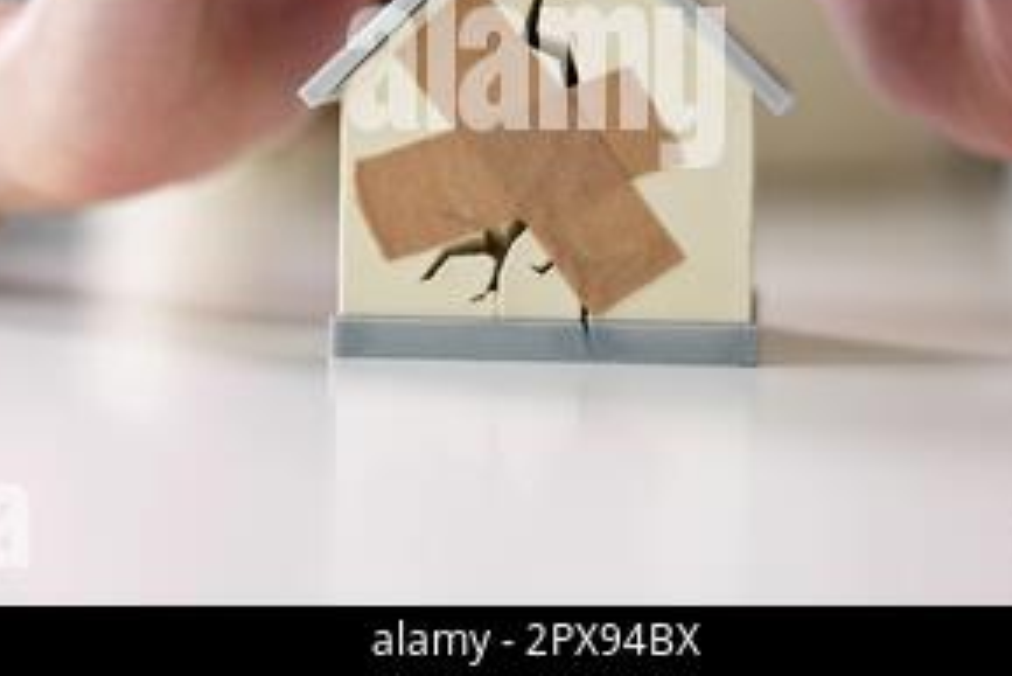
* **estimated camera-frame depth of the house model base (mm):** 569
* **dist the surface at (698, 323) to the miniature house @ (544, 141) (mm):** 43
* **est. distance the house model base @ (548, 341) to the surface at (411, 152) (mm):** 42
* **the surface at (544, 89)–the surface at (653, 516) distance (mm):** 105
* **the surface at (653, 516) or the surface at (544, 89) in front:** surface at (653, 516)
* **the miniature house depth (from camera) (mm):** 561
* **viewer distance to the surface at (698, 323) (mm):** 569
